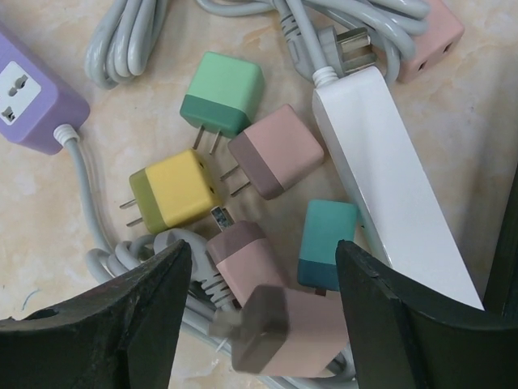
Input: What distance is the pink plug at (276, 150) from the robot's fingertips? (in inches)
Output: 2.9 in
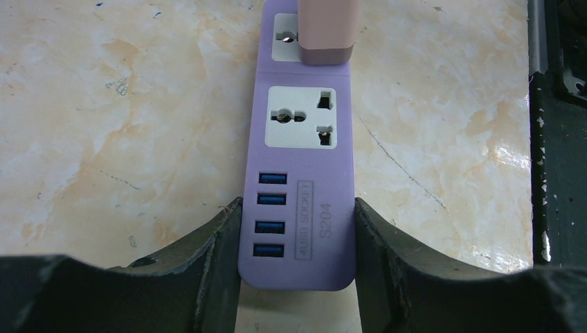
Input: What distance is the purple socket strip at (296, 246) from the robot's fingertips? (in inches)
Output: 1.2 in
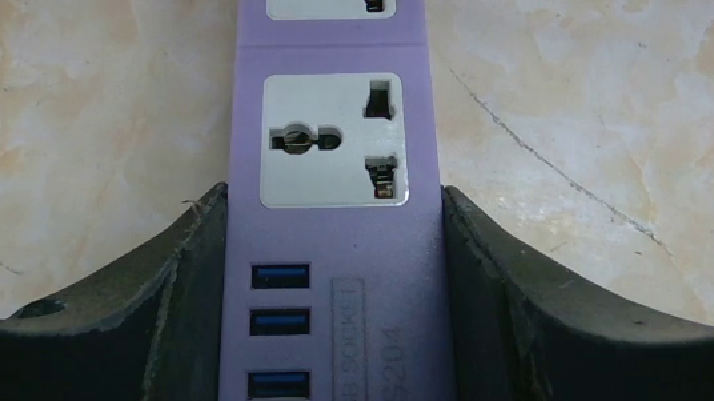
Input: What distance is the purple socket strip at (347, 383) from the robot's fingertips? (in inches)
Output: 1.9 in
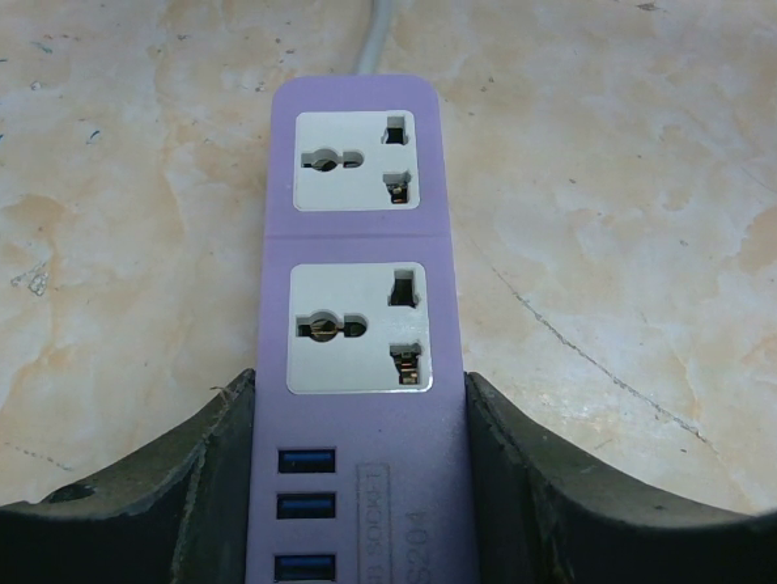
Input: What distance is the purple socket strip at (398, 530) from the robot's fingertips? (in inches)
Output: 1.6 in
